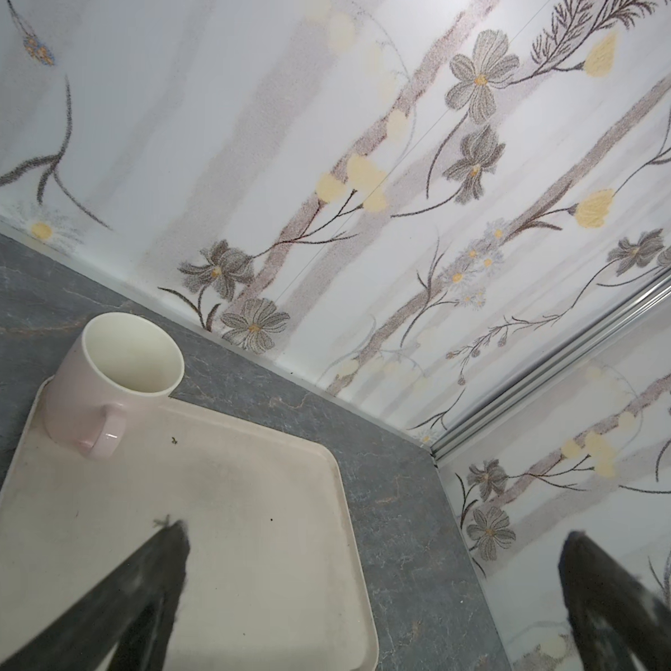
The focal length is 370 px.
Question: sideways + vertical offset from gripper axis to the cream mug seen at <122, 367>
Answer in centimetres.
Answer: It's 22.5 cm to the left and 9.4 cm down in the gripper's frame.

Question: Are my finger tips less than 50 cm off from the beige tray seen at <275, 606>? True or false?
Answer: True

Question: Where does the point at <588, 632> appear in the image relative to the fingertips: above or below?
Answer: In the image, the point at <588, 632> is below the fingertips.

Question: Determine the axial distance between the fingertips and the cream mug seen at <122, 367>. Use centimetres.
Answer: 23.0 cm or so.

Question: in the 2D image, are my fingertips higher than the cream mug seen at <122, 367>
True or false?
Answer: False.

